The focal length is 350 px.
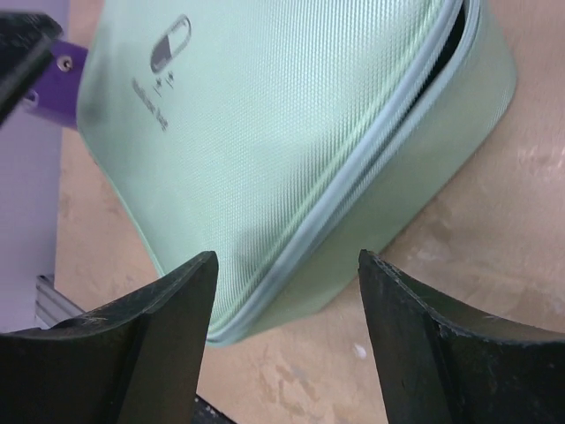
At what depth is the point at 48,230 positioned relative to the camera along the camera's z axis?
2.067 feet

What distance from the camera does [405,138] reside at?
12.5cm

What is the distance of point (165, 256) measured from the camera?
0.691ft

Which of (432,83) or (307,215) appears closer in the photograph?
(432,83)

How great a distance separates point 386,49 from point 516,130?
100 mm

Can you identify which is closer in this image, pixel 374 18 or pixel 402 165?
pixel 374 18

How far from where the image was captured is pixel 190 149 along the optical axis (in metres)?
0.182

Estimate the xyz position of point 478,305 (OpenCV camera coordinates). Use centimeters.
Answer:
(10.1, 4.7, 18.5)

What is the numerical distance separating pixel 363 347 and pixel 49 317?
23.61 inches

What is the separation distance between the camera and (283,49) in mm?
142

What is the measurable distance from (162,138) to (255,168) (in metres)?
0.073

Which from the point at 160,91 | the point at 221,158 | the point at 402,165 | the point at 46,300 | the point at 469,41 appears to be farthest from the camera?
the point at 46,300

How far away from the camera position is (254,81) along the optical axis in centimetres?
15.2

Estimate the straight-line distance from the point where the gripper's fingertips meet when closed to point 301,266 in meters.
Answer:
0.008

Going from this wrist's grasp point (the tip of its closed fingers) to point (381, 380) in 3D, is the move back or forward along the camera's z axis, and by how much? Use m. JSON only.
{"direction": "back", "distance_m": 0.035}

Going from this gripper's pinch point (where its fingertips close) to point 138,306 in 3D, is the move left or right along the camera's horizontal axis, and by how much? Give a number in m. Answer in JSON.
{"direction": "left", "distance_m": 0.036}

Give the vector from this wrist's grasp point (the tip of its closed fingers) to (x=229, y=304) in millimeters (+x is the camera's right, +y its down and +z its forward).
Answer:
(-28, 25, 23)

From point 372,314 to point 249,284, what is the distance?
0.062 m

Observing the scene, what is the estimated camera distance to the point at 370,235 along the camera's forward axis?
0.180 meters

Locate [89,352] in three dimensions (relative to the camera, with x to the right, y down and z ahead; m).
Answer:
(-0.033, 0.022, 0.056)

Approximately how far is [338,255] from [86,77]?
0.246 meters

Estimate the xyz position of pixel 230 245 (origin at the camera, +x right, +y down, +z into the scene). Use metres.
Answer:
(-0.029, 0.014, 0.171)

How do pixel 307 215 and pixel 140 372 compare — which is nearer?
pixel 140 372

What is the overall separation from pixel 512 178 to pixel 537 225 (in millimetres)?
26

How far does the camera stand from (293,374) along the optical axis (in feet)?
0.866

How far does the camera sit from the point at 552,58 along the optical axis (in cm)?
16.5

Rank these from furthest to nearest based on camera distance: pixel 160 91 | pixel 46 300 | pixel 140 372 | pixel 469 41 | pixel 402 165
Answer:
pixel 46 300 > pixel 160 91 > pixel 402 165 > pixel 469 41 > pixel 140 372
